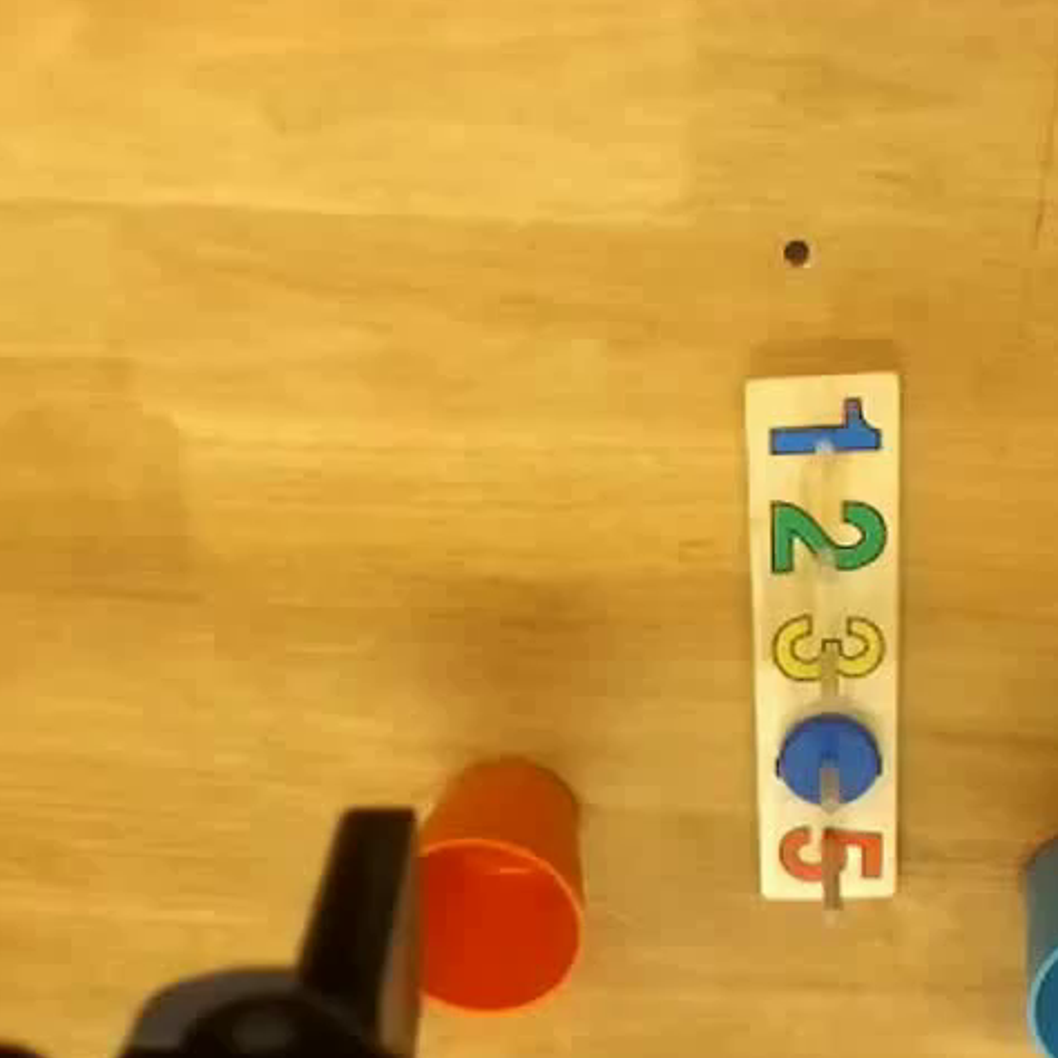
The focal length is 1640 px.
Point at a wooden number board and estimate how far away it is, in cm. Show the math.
Pixel: (829, 637)
Endpoints: (822, 368), (830, 906)
Apparent span = sqrt((830 - 822)^2 + (906 - 368)^2) = 538 px
Actual span ≈ 21.2 cm
Distance = focal length * actual span / apparent span = 1640 * 21.2 / 538 = 64.6 cm
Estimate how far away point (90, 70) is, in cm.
56.7
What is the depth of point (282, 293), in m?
0.593
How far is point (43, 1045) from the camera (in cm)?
75.2
